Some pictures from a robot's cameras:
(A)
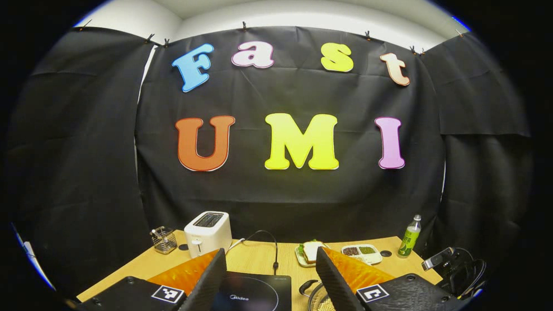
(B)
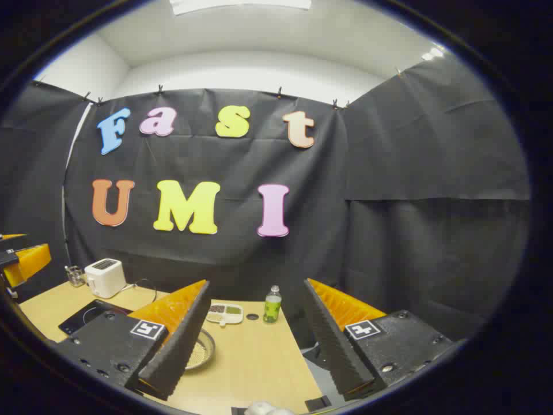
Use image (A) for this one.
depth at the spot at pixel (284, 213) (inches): 29.9
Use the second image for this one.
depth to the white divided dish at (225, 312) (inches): 26.0
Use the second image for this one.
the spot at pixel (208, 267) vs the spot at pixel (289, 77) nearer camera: spot at pixel (208, 267)
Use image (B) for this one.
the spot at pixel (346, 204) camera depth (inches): 41.0
